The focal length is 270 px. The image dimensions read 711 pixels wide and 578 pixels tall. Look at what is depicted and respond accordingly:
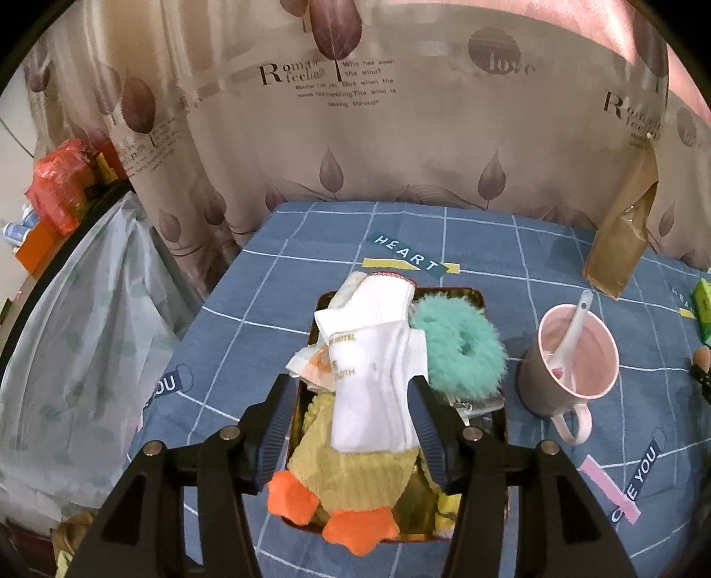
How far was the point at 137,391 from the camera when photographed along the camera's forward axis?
548 mm

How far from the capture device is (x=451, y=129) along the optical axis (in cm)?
33.2

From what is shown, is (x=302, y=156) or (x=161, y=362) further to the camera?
(x=161, y=362)

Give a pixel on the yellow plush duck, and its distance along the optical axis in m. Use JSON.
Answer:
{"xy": [356, 471], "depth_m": 0.155}

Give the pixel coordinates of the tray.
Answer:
(448, 295)

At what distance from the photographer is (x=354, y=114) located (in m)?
0.35

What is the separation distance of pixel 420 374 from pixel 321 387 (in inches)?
3.33

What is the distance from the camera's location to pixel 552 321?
0.670 ft

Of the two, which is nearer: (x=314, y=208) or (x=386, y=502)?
(x=386, y=502)

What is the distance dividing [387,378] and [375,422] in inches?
1.08

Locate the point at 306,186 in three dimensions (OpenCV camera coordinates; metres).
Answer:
(-0.086, -0.234, 0.494)

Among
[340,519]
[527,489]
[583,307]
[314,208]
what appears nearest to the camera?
[527,489]

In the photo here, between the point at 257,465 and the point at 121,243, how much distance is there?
700 millimetres

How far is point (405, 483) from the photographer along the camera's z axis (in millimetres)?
161

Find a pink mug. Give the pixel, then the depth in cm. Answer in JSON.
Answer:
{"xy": [578, 362], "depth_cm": 20.1}

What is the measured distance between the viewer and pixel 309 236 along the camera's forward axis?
0.44 m

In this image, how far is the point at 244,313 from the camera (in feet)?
1.16

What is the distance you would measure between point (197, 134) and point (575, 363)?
637mm

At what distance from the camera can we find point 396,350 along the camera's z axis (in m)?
0.15

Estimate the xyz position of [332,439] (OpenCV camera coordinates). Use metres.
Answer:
(-0.011, 0.083, 0.155)

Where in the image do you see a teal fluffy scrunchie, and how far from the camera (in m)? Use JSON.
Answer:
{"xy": [458, 347], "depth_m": 0.177}
